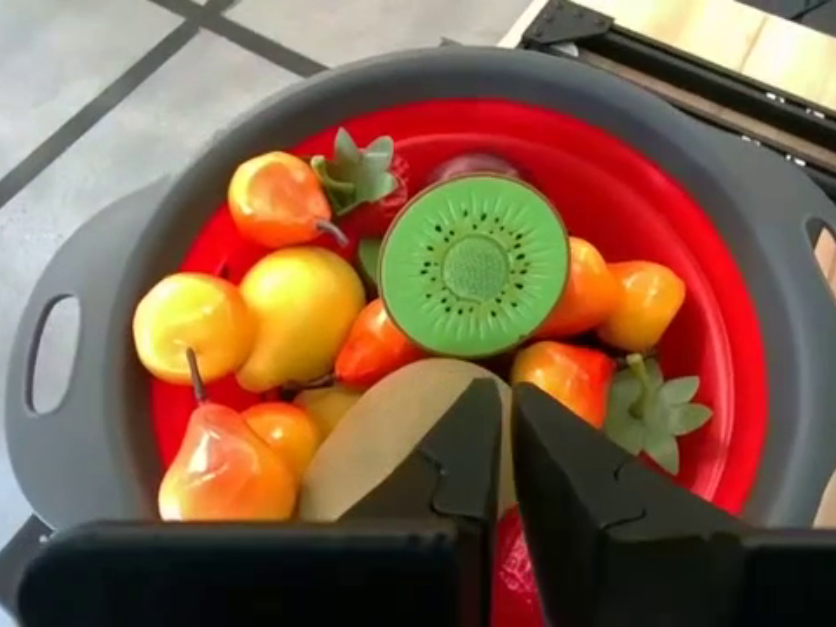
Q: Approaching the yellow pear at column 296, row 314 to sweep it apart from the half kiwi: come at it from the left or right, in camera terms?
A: right
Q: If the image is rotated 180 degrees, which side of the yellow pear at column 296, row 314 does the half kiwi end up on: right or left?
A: left
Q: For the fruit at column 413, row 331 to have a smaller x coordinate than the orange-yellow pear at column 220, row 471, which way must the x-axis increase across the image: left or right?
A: left
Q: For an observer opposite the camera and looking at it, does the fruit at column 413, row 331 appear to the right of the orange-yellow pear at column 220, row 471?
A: no
